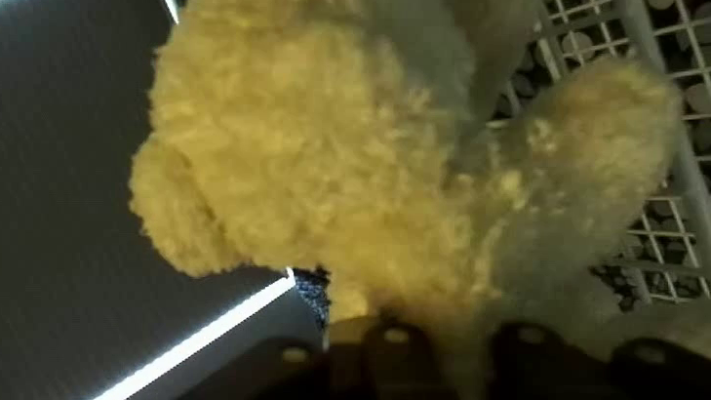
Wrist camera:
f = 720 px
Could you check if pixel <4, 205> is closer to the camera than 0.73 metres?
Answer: No
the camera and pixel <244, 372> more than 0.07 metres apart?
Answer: Yes
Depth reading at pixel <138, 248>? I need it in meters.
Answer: 1.29 metres
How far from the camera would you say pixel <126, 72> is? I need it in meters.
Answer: 1.28 metres
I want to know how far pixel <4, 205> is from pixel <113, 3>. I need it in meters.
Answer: 0.41 metres
